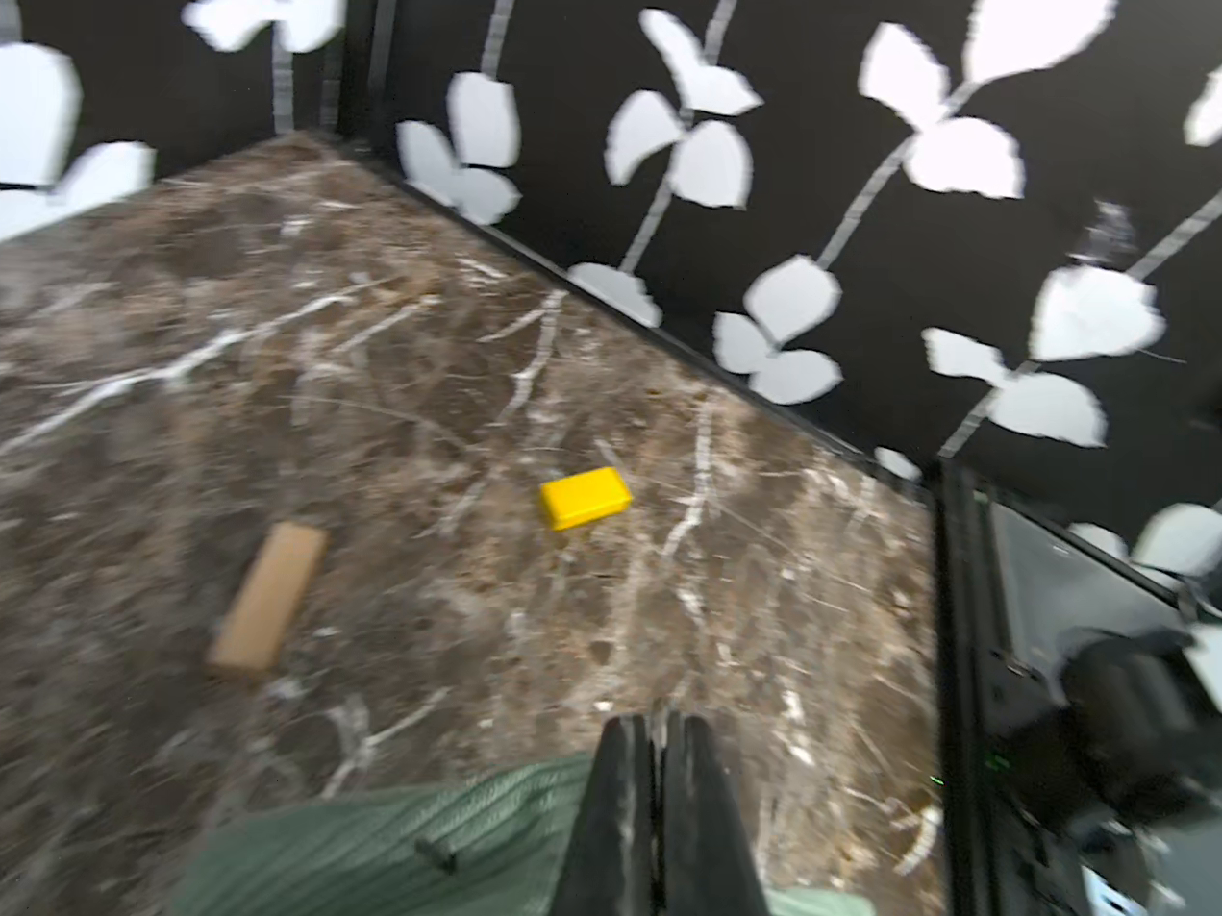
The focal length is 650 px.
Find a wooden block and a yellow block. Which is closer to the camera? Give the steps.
Wooden block: at (245, 651), depth ≈ 31.3 cm
Yellow block: at (591, 495), depth ≈ 45.5 cm
Comparison: 31.3 < 45.5
Closer: wooden block
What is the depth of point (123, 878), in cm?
25.5
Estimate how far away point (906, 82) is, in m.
0.532
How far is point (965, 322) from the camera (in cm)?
61.8
